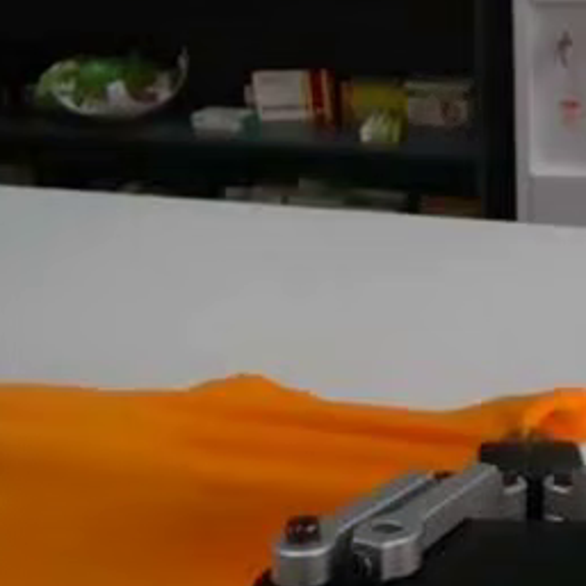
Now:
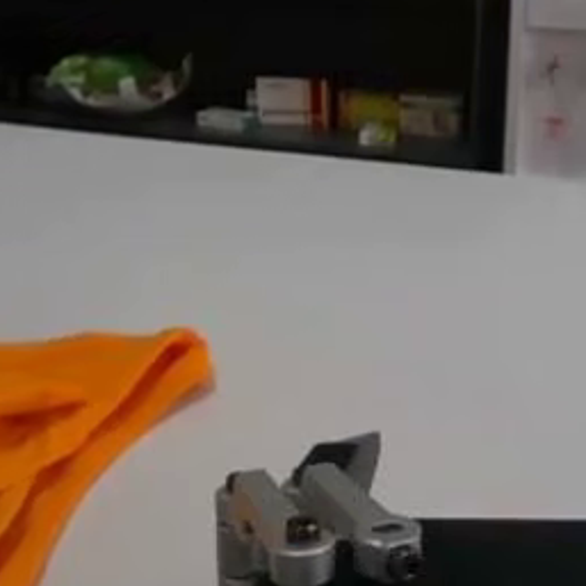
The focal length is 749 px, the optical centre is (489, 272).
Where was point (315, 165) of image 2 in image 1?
[217, 216]
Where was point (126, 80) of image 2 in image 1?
[115, 86]
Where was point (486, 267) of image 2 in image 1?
[388, 384]
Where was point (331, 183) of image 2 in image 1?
[227, 244]
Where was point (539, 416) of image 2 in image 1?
out of view
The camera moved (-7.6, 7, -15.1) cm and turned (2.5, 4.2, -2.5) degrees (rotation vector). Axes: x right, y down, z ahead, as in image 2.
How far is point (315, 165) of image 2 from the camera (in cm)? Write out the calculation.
Same point in image 1: (217, 216)
Lens distortion: small
Without the rotation = (217, 216) rotated by (-2.5, -4.2, 2.5) degrees = (156, 234)
Shift in x = 156 - 315 = -159 px
Pixels from centre = 156 - 489 = -333 px
Depth = (focal length * move right - pixels from centre * move ahead) / shift = (749 * (-7.6) - (-333) * (-15.1)) / (-159) = (-5692.4 - 5028.3) / (-159) = -10720.7 / (-159) = 67.4 cm
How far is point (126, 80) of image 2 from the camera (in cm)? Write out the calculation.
Same point in image 1: (115, 86)
Lens distortion: small
Without the rotation = (115, 86) rotated by (-2.5, -4.2, 2.5) degrees = (56, 96)
Shift in x = 56 - 126 = -70 px
Pixels from centre = 56 - 489 = -433 px
Depth = (focal length * move right - pixels from centre * move ahead) / shift = (749 * (-7.6) - (-433) * (-15.1)) / (-70) = (-5692.4 - 6538.3) / (-70) = -12230.7 / (-70) = 174.7 cm
